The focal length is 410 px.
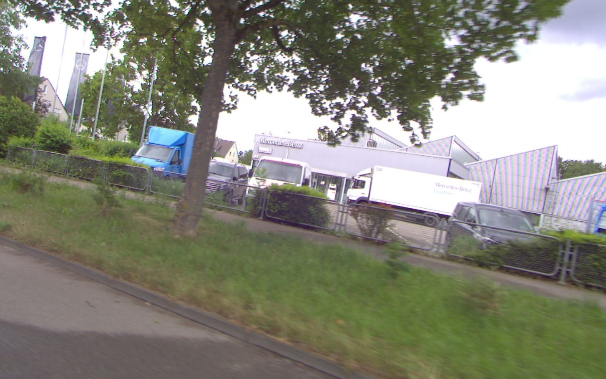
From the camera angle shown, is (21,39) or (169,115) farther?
(169,115)

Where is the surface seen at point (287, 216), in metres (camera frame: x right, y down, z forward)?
(-0.46, 0.75, 11.87)

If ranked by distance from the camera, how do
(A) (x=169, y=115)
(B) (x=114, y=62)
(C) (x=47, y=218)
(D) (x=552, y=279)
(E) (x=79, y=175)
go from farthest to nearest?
1. (A) (x=169, y=115)
2. (B) (x=114, y=62)
3. (E) (x=79, y=175)
4. (D) (x=552, y=279)
5. (C) (x=47, y=218)

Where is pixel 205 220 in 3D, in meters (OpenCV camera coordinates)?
(-2.22, 0.67, 9.19)

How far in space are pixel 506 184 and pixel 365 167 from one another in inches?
568

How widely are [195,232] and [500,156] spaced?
4054 centimetres

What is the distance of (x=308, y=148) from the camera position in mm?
41498

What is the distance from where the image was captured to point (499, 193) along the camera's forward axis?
41.5m

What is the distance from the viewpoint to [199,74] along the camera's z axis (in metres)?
9.36

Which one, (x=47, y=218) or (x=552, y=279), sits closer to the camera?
(x=47, y=218)

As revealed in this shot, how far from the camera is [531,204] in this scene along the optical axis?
1580 inches

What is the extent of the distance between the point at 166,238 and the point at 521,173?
41159mm

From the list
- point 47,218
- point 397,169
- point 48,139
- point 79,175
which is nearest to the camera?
point 47,218

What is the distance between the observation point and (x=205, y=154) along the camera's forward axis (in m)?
7.22

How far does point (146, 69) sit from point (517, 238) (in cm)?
2813

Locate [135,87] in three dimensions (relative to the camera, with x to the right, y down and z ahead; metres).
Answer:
(-11.94, -6.97, 28.44)

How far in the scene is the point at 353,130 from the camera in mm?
8638

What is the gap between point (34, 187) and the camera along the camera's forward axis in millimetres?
8802

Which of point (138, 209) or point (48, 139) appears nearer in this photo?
point (138, 209)

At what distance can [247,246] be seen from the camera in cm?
693

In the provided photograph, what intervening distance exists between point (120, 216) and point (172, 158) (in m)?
12.4

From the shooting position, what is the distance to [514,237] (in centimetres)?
925

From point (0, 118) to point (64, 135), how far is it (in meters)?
4.20
